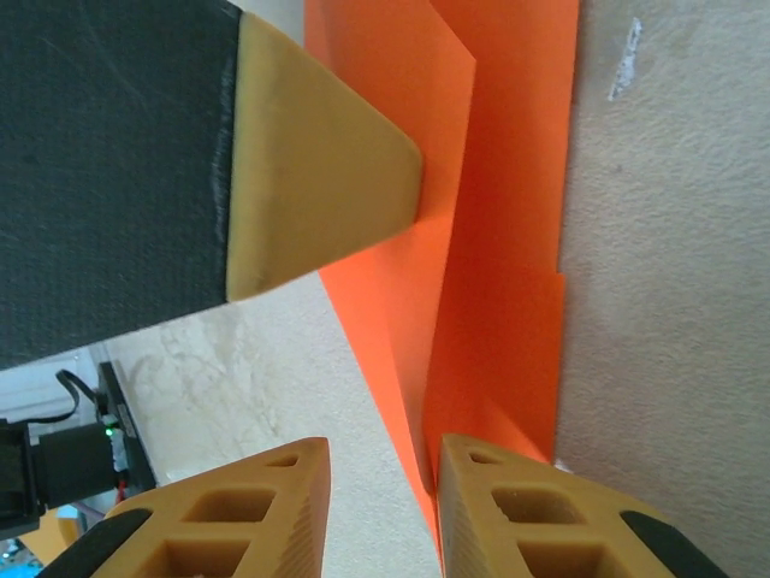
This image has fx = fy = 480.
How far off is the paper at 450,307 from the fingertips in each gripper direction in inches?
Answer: 1 to the right, 1 up, 1 forward
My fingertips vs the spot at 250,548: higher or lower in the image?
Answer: higher
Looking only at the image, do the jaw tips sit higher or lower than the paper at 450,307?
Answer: lower
